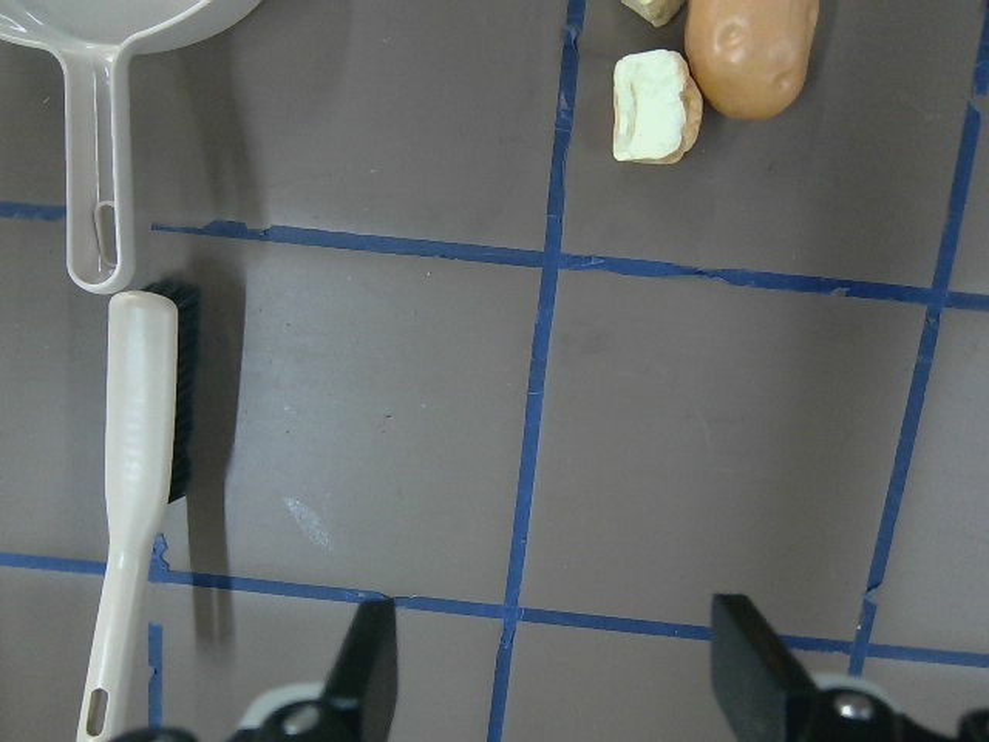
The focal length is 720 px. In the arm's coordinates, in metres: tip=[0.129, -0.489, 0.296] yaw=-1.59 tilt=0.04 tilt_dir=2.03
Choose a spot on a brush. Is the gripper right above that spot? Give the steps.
Brush: pixel (152, 323)
Where the gripper would land: (535, 400)
Gap right in the image: about -0.213 m
Gap up in the image: about 0.057 m
Image right, in the arm's axes = (cos(yaw), sin(yaw)) = (cos(-1.59), sin(-1.59)) = (-0.019, -1.000)
Image up, in the arm's axes = (-sin(yaw), cos(yaw)) = (1.000, -0.019)
Move = gap right * image right + gap up * image up = -0.213 * (-0.019, -1.000) + 0.057 * (1.000, -0.019) = (0.061, 0.212) m
Goal = tip + move = (0.129, -0.489) + (0.061, 0.212) = (0.190, -0.277) m
Distance to move = sqrt(0.061^2 + 0.212^2) = 0.221 m
Lined up (within 0.02 m)? 0.221 >= 0.02, so no
